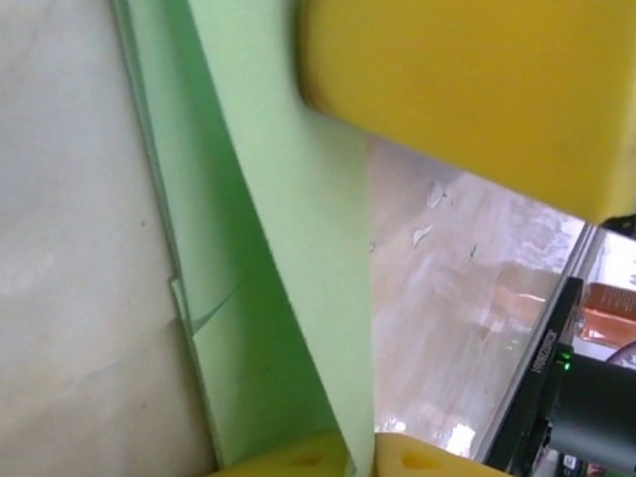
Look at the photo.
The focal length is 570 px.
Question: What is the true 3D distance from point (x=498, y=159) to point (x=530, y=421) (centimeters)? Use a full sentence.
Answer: The actual distance between point (x=498, y=159) and point (x=530, y=421) is close to 29.3 cm.

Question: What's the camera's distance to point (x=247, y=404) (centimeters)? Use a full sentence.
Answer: The distance between the lens and point (x=247, y=404) is 7.7 cm.

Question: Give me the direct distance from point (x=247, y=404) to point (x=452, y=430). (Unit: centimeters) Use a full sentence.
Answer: As the crow flies, point (x=247, y=404) to point (x=452, y=430) is 13.8 cm.

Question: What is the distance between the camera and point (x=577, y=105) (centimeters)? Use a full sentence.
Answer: Point (x=577, y=105) appears at a camera distance of 5.5 cm.

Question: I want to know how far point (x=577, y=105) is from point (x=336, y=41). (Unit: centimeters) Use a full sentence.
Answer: Going straight from point (x=577, y=105) to point (x=336, y=41) covers 2.6 cm.

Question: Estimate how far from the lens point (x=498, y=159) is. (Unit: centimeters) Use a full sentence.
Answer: By my estimate, point (x=498, y=159) is 6.0 cm from the camera.

